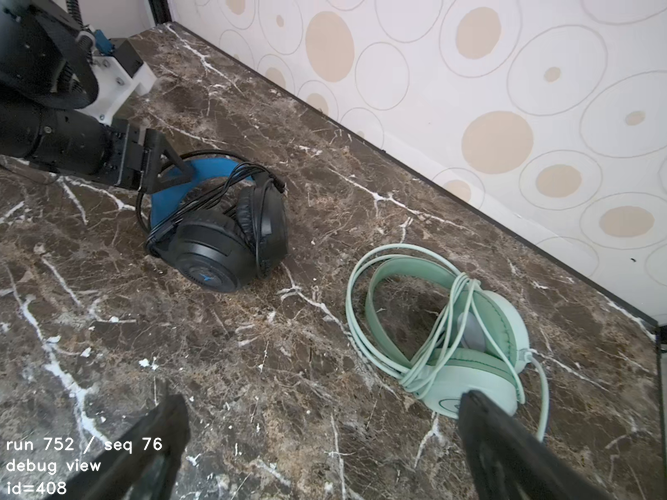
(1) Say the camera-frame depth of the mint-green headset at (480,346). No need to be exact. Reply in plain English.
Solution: About 32 cm.
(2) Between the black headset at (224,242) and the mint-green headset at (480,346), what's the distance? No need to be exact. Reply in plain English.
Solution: Roughly 30 cm.
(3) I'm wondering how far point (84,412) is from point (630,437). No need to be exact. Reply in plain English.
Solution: About 66 cm.
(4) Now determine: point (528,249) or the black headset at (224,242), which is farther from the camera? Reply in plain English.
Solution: Point (528,249) is further.
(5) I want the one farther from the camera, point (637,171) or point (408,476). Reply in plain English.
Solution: Point (637,171) is further away.
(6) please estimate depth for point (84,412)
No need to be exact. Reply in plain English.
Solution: The camera is 28 cm from point (84,412).
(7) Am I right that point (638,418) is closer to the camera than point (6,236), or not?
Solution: No
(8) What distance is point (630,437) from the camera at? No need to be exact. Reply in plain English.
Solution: Its depth is about 39 cm.
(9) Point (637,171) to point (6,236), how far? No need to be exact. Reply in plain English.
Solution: Best guess: 84 cm.
